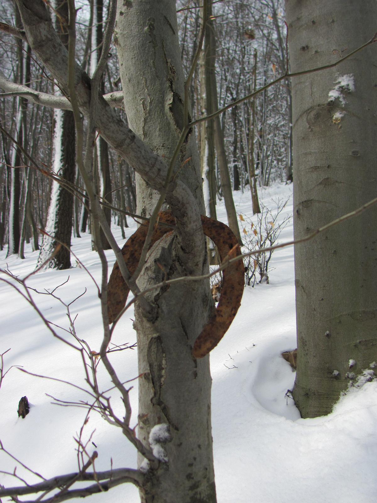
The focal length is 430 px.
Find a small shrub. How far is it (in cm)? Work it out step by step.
Pixel: (261, 241)
Endpoints: (249, 284), (278, 200)
Span in the image = √((278 − 249)² + (284 − 200)²) = 89 px
Physical span ≈ 80.1 cm
Depth = focal length × physical span ÷ span in the image = 430 × 80.1 ÷ 89 = 387.0 cm
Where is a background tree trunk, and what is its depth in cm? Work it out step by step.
Pixel: (220, 129)
Endpoints: (210, 3), (240, 242)
Span in the image = √((240 − 210)² + (242 − 3)²) = 241 px
Physical span ≈ 268.7 cm
Depth = focal length × physical span ÷ span in the image = 430 × 268.7 ÷ 241 = 479.4 cm
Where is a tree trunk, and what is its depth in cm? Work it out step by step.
Pixel: (207, 143)
Endpoints: (201, 8), (211, 263)
Span in the image = √((211 − 201)² + (263 − 8)²) = 255 px
Physical span ≈ 271.0 cm
Depth = focal length × physical span ÷ span in the image = 430 × 271.0 ÷ 255 = 457.0 cm
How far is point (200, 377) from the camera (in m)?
1.583
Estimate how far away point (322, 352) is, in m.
1.995
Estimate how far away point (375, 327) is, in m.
1.955
